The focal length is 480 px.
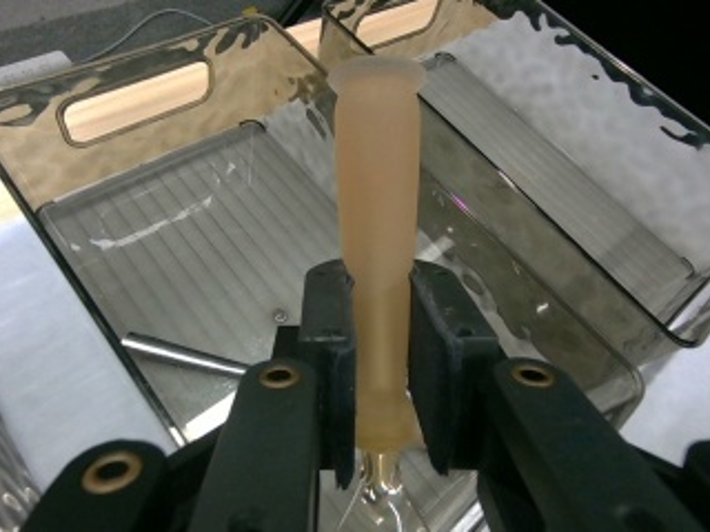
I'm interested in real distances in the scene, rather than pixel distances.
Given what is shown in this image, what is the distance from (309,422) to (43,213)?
0.836 feet

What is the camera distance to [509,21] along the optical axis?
35.9cm

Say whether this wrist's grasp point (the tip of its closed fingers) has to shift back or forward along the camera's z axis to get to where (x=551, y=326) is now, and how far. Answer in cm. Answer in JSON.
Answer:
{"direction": "forward", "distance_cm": 9.9}

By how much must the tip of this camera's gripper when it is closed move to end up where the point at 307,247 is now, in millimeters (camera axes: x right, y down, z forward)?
(-33, -19, 167)

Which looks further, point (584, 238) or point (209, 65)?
point (584, 238)

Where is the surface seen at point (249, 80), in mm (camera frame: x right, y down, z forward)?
(-65, -113, 292)

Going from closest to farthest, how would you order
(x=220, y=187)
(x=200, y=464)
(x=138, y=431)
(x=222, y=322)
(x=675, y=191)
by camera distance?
1. (x=200, y=464)
2. (x=138, y=431)
3. (x=222, y=322)
4. (x=220, y=187)
5. (x=675, y=191)

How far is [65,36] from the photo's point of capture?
1.234 meters

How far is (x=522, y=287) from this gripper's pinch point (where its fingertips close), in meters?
0.123

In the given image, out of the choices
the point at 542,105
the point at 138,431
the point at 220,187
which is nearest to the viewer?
the point at 138,431

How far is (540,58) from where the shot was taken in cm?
35.3

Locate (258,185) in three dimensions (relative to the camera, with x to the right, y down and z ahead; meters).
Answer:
(-0.060, -0.050, 0.296)

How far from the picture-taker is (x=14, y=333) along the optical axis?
220 mm

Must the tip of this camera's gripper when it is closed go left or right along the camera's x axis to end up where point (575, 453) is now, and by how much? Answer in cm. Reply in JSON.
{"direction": "right", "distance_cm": 1.9}

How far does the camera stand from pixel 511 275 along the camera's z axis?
0.714 feet

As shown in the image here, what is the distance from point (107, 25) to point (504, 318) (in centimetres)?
147.3

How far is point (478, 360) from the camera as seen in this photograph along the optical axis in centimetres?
7.5

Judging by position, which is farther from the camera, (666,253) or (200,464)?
(666,253)

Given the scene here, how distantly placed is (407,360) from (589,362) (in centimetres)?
14.4

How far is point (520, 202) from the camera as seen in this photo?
0.765 feet

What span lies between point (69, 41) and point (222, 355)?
136.9cm

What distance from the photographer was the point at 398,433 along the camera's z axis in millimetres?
90

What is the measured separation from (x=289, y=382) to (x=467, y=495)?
19.5cm

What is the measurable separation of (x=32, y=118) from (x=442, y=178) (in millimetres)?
203

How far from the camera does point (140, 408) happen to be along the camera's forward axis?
21.8 centimetres

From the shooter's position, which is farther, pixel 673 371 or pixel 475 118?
pixel 475 118

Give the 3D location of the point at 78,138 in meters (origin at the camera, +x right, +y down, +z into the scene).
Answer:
(-0.142, -0.066, 0.241)
